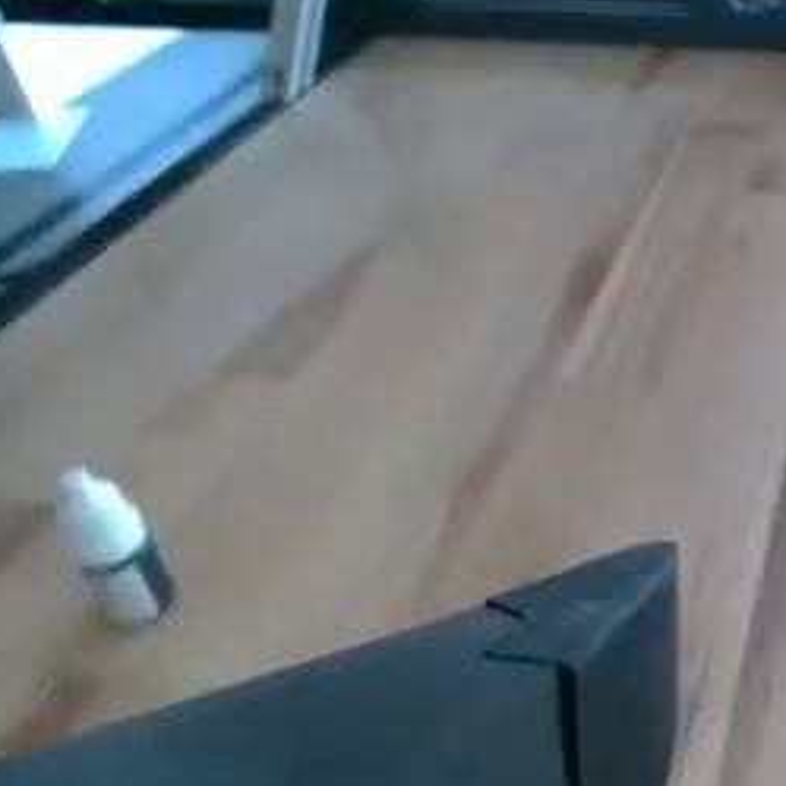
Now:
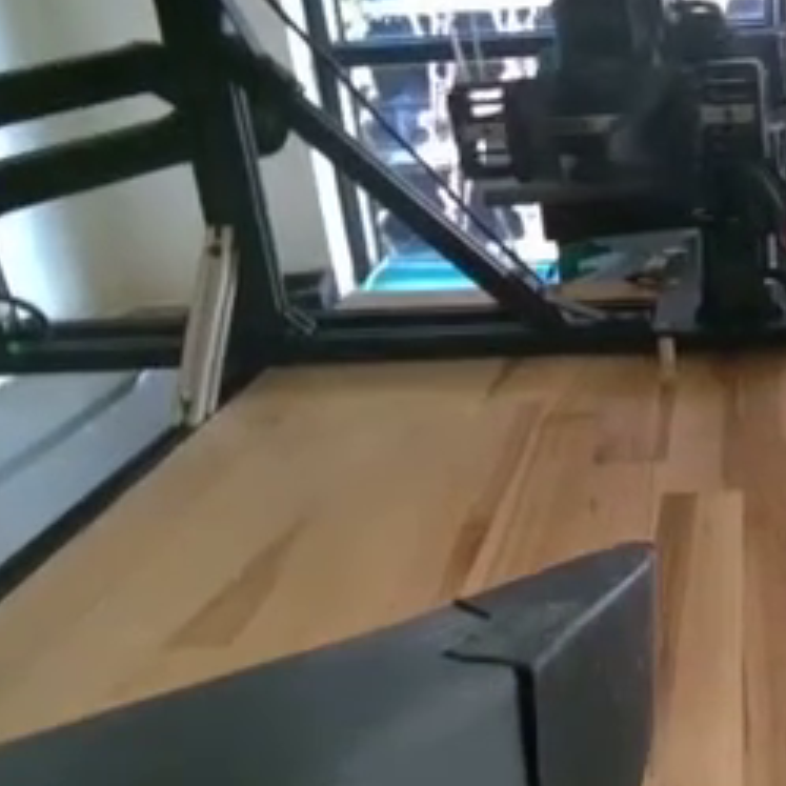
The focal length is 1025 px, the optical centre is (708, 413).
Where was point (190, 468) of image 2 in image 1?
[273, 153]
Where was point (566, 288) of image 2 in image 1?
out of view
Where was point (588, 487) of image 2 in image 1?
[740, 223]
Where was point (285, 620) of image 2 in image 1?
[355, 357]
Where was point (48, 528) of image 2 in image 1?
[110, 212]
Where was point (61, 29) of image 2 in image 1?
out of view
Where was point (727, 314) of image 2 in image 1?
out of view
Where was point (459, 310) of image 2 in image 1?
out of view
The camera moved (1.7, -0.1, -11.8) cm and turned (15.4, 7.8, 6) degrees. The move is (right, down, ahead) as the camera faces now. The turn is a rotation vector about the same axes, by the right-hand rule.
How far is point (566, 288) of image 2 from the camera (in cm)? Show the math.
In image 1: out of view, so can't triangulate
Depth ≈ 85.6 cm
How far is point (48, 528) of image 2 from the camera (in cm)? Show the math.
In image 1: (110, 212)
Lens distortion: too large to triangulate
Depth ≈ 55.2 cm
